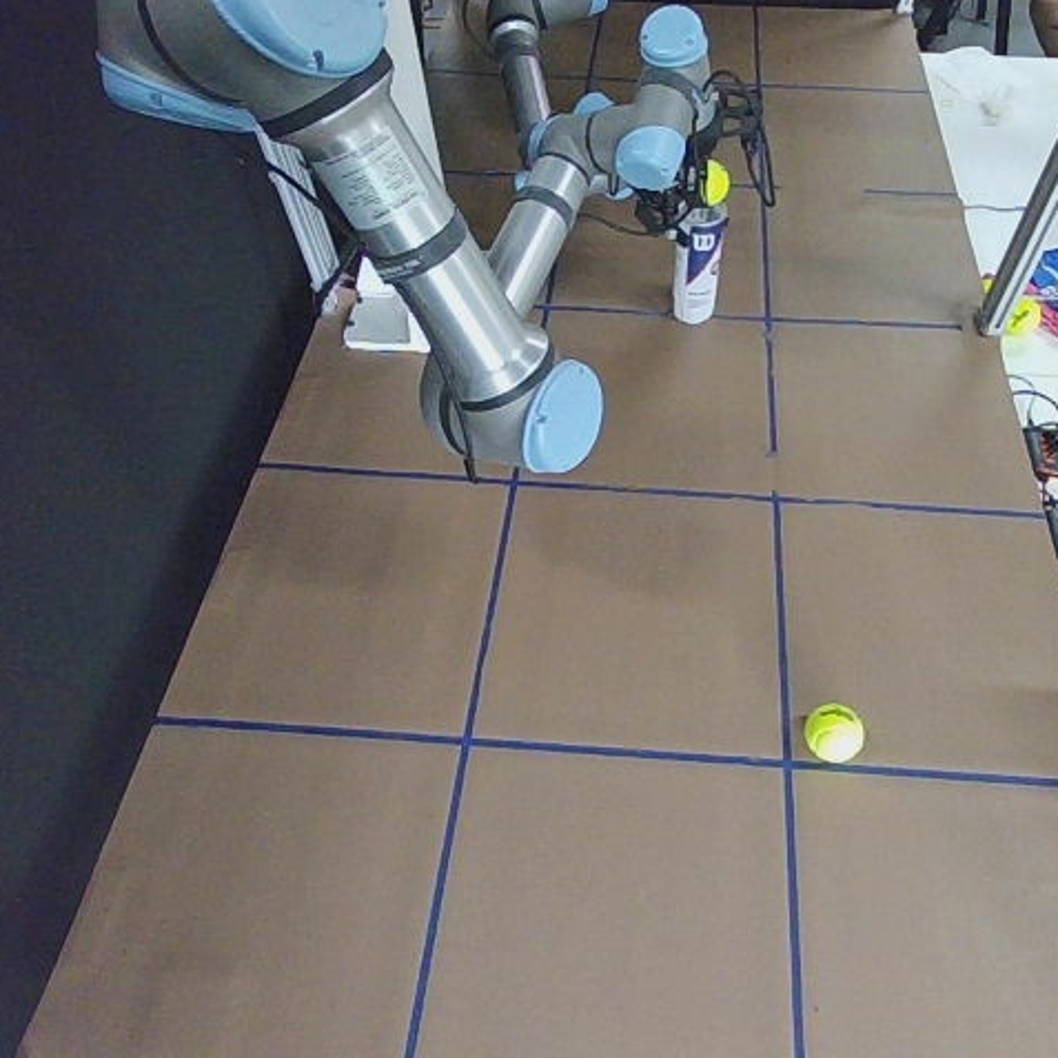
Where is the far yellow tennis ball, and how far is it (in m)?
(835, 733), 0.971 m
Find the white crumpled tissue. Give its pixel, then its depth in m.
(994, 100), 2.037 m
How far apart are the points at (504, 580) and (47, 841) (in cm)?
63.9
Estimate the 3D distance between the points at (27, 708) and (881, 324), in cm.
137.7
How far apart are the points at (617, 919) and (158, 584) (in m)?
0.81
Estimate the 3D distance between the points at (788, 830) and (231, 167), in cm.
125.7
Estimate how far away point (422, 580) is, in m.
1.16
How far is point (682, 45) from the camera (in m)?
0.94
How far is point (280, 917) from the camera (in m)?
0.91
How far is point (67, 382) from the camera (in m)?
0.94
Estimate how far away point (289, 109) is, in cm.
60.0
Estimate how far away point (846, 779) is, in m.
1.00
